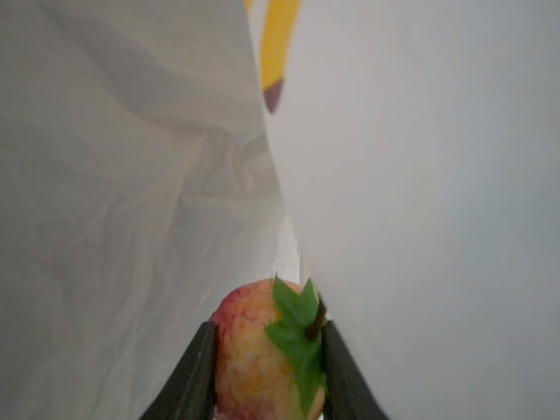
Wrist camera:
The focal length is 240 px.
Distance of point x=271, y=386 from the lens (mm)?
Around 75 mm.
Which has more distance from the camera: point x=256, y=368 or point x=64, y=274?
Point x=64, y=274.
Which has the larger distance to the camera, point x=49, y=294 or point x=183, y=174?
Point x=183, y=174.
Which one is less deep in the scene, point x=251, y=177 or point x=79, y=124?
Point x=79, y=124.
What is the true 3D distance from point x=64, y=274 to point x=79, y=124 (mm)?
Around 72 mm.
